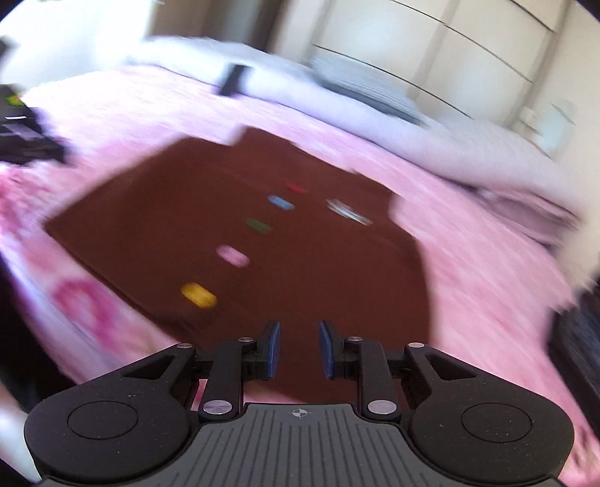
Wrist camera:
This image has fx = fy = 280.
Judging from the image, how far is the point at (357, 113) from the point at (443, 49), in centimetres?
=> Roughly 155.2 cm in a straight line.
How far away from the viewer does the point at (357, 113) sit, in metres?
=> Close to 0.753 m.
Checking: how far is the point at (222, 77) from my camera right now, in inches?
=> I'd estimate 30.7 in.
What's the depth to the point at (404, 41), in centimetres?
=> Close to 151.9 cm.
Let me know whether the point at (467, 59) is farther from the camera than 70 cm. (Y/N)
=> Y
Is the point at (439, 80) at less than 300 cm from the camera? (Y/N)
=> Y
